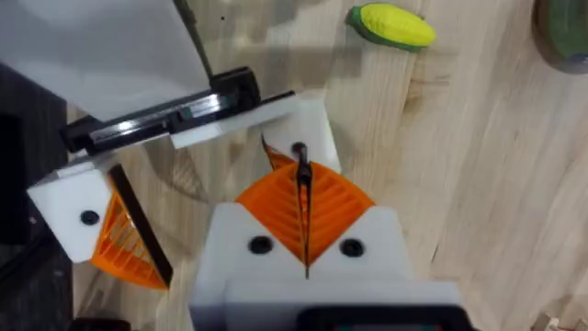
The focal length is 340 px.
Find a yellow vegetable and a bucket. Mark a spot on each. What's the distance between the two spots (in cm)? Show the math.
Yellow vegetable: pixel (390, 26), depth ~ 32.6 cm
Bucket: pixel (565, 33), depth ~ 32.7 cm
Gap across the image ~ 17.1 cm
Depth gap = 32.7 - 32.6 = 0.1 cm
Total distance = sqrt(gap across the image**2 + depth gap**2) = sqrt(17.1**2 + 0.1**2) = 17.1 cm
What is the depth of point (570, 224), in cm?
44.9
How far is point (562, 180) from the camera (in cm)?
42.9
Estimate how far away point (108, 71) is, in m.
0.129
